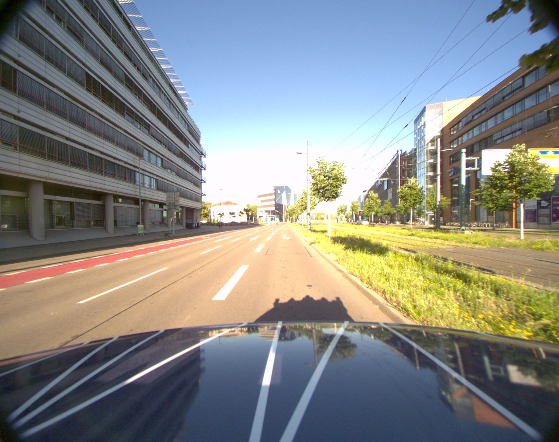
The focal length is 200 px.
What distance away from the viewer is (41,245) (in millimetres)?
12796

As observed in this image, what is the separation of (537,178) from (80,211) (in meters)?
32.3

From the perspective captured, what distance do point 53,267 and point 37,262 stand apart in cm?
219

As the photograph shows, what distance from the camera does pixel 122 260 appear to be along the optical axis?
9563 mm

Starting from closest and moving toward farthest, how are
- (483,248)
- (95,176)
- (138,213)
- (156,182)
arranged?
(483,248) → (95,176) → (138,213) → (156,182)

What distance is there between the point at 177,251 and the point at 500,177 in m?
21.3

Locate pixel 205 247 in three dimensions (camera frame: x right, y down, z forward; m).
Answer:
(-5.10, 1.64, 13.35)

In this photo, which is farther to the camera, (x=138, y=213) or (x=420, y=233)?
(x=138, y=213)

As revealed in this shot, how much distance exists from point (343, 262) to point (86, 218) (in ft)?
71.0

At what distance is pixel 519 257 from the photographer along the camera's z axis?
8.66 meters

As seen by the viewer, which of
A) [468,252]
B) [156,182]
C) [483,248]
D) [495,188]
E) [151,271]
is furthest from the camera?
[156,182]

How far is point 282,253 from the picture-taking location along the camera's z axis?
9.80 m

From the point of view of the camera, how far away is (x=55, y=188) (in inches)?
574

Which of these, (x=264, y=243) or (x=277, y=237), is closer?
(x=264, y=243)

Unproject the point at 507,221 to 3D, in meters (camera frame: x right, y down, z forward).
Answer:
(35.44, -0.24, 30.63)

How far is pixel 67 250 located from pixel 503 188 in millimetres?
28571

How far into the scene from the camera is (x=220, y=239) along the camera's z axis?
18651 millimetres

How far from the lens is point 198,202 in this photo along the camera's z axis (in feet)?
141

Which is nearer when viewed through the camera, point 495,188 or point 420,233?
point 495,188

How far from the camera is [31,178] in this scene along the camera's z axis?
39.7 ft

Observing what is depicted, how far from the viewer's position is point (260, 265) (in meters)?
7.42

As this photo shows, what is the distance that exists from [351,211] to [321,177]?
36881 millimetres

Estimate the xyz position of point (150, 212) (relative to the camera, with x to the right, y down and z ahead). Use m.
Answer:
(-17.57, -1.41, 26.46)
